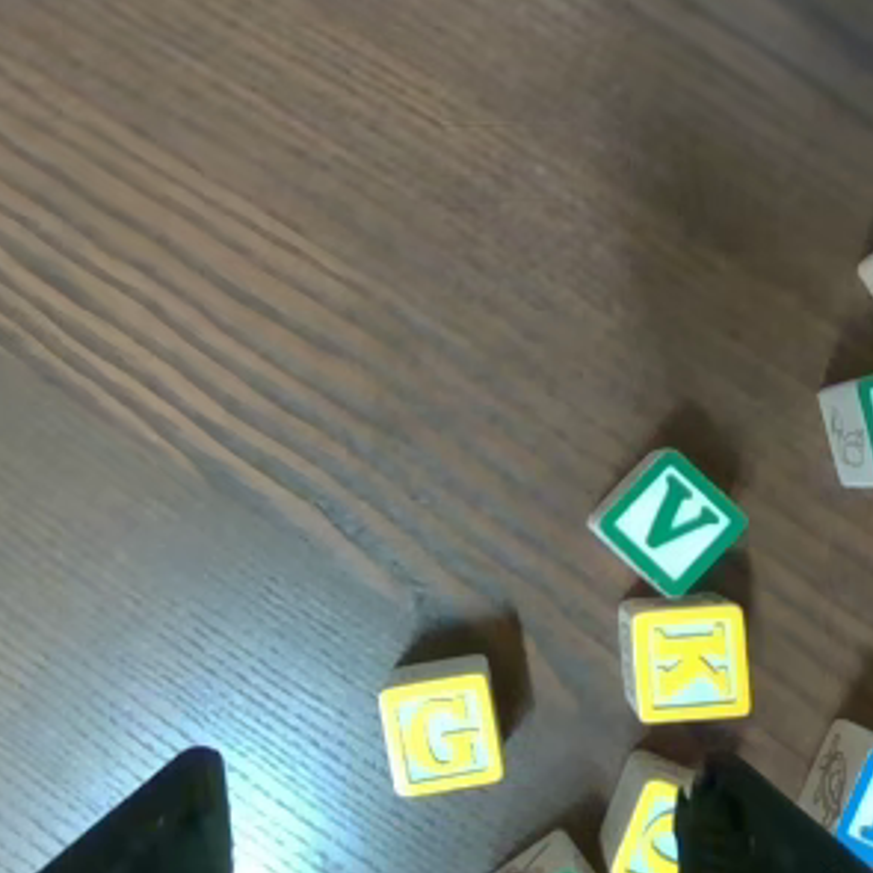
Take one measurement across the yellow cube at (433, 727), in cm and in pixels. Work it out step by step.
True span: about 3.0 cm
Edge pixels: (387, 735), (495, 718)
Span in pixels = sqrt((495 - 387)^2 + (735 - 718)^2) = 109 px
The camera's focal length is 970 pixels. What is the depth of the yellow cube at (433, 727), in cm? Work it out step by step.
Depth = focal length * true span / span in pixels = 970 * 3.0 / 109 = 26.7 cm
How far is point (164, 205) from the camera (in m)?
0.30
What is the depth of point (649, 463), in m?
0.26
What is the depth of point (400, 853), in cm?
29.1
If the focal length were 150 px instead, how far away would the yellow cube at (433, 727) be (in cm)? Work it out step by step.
Depth = focal length * true span / span in pixels = 150 * 3.0 / 109 = 4.1 cm
